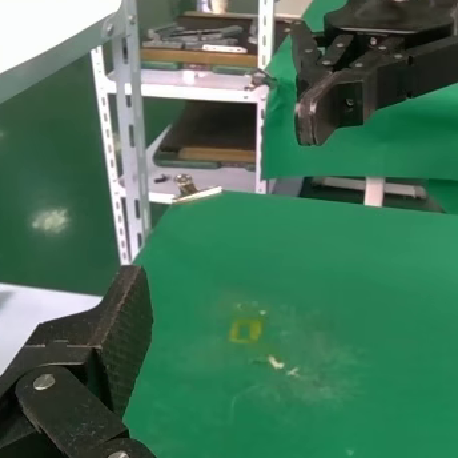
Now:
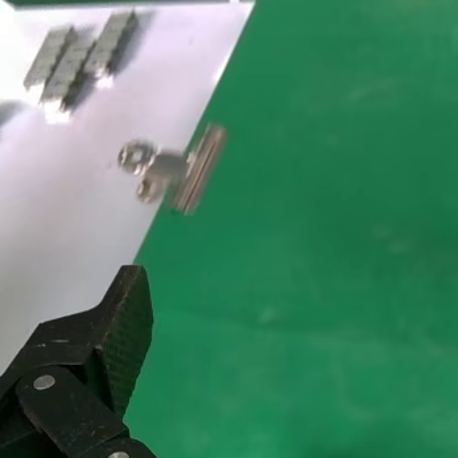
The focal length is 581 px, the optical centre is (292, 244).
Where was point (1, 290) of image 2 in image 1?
out of view
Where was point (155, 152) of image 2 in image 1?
out of view
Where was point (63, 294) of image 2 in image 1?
out of view
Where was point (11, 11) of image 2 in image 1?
out of view
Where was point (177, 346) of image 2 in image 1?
out of view
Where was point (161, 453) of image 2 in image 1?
out of view
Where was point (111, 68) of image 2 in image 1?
out of view
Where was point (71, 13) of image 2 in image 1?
out of view
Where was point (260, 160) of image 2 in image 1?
out of view
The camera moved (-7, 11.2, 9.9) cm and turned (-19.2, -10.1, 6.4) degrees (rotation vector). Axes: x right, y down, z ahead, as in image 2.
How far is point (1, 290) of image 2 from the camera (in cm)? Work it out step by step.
Same point in image 1: out of view, so can't triangulate
Depth by eye ≈ 45.5 cm
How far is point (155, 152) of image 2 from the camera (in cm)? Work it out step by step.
Same point in image 1: out of view, so can't triangulate
Depth by eye ≈ 37.4 cm
